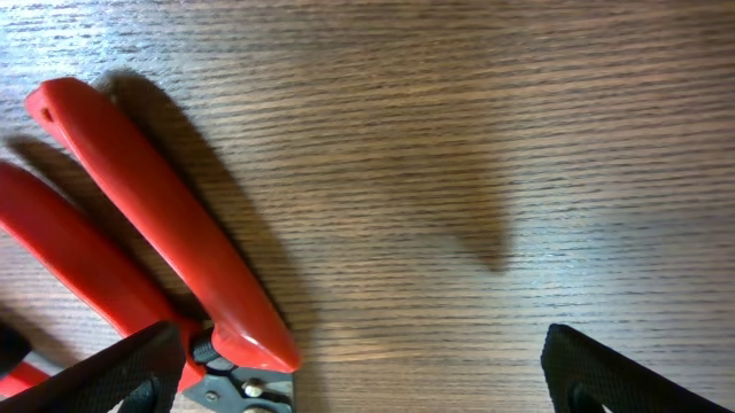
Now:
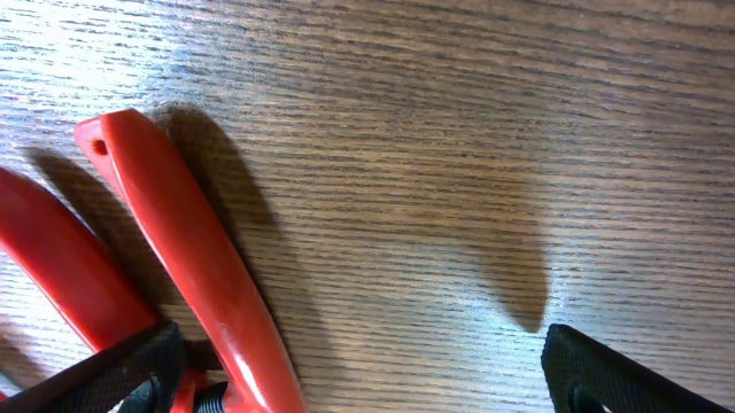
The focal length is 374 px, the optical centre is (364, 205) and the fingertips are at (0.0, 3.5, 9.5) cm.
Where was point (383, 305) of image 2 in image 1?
[342, 244]
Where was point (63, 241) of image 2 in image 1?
[43, 211]
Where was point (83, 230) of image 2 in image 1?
[60, 198]
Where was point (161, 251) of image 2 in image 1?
[133, 217]
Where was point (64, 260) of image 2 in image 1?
[45, 223]
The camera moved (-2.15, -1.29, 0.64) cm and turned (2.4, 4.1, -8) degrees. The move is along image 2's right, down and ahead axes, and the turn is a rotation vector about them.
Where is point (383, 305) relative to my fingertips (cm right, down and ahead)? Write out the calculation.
Same point in image 1: (342, 244)
Lens distortion: small
Without the rotation = (342, 244) rotated by (-2.4, -4.1, 8) degrees = (308, 255)
Parallax in x = 308 − 383 = -75 px
Pixels from centre = 308 − 364 = -56 px
Depth = (focal length × move right − pixels from centre × move ahead) ÷ parallax = (374 × (-2.15) − (-56) × 0.64) ÷ (-75) = (-804.1 − (-35.84)) ÷ (-75) = -768.26 ÷ (-75) = 10.2 cm
Right of the camera = (x − centre x) × depth ÷ focal length = (383 − 364) × 10.2 ÷ 374 = 0.5 cm
Down from the camera = (y − centre y) × depth ÷ focal length = (305 − 205) × 10.2 ÷ 374 = 2.7 cm
Offset = (right, down, depth) − fingertips = (0.5, 2.7, 10.2) − (0.0, 3.5, 9.5) = (0.5, -0.8, 0.7) cm
Would closing now pinch that exact spot? maybe
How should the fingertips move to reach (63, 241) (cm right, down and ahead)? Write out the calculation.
Same point in image 1: (43, 211)
Lens distortion: small
Without the rotation = (43, 211) rotated by (-2.4, -4.1, 8) degrees = (-5, 178)
Parallax in x = -5 − 63 = -68 px
Pixels from centre = -5 − 364 = -369 px
Depth = (focal length × move right − pixels from centre × move ahead) ÷ parallax = (374 × (-2.15) − (-369) × 0.64) ÷ (-68) = (-804.1 − (-236.16)) ÷ (-68) = -567.94 ÷ (-68) = 8.4 cm
Right of the camera = (x − centre x) × depth ÷ focal length = (63 − 364) × 8.4 ÷ 374 = -6.8 cm
Down from the camera = (y − centre y) × depth ÷ focal length = (241 − 205) × 8.4 ÷ 374 = 0.8 cm
Offset = (right, down, depth) − fingertips = (-6.8, 0.8, 8.4) − (0.0, 3.5, 9.5) = (-6.8, -2.7, -1.1) cm
Would closing now pinch that exact spot? no
